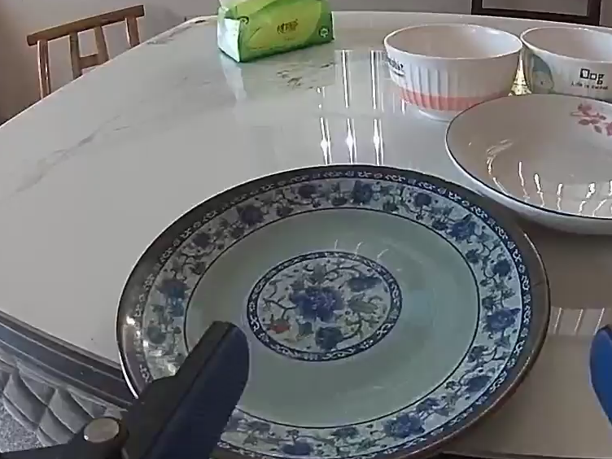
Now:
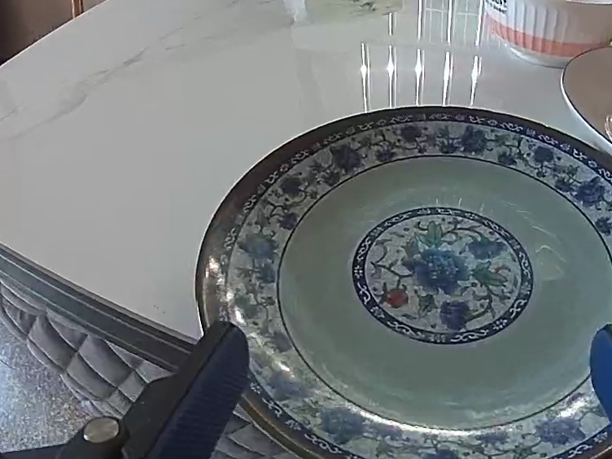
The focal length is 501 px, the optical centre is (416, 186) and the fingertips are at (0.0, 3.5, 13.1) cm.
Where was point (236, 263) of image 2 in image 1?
[152, 301]
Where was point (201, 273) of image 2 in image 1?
[122, 309]
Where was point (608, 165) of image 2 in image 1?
[480, 203]
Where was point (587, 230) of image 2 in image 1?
[458, 261]
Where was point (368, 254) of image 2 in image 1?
[261, 292]
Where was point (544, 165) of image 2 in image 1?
[422, 209]
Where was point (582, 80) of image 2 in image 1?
[469, 130]
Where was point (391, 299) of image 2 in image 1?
[276, 327]
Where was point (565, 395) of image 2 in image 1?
[416, 399]
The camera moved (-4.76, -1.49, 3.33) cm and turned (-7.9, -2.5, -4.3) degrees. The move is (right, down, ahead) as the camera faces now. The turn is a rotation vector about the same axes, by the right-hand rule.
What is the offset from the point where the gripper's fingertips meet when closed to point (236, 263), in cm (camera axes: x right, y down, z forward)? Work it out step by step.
Same point in image 1: (152, 301)
Lens distortion: too large to triangulate
Estimated depth ≈ 18.7 cm
Right of the camera ≈ -7.1 cm
Down from the camera ≈ 3.0 cm
From the fingertips = (right, down, depth) - fingertips = (-7.1, 3.0, 18.7) - (0.0, 3.5, 13.1) = (-7.1, -0.5, 5.6) cm
Between the fingers? no
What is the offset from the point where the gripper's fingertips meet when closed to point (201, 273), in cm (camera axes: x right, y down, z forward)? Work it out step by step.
Same point in image 1: (122, 309)
Lens distortion: too large to triangulate
Estimated depth ≈ 17.7 cm
Right of the camera ≈ -8.2 cm
Down from the camera ≈ 3.3 cm
From the fingertips = (right, down, depth) - fingertips = (-8.2, 3.3, 17.7) - (0.0, 3.5, 13.1) = (-8.2, -0.2, 4.6) cm
Between the fingers? no
